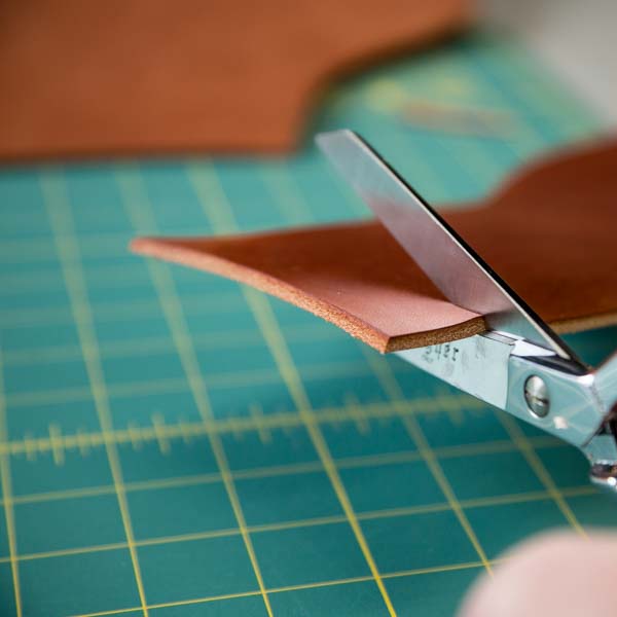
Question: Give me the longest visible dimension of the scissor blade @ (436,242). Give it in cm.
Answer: 8.5cm or so.

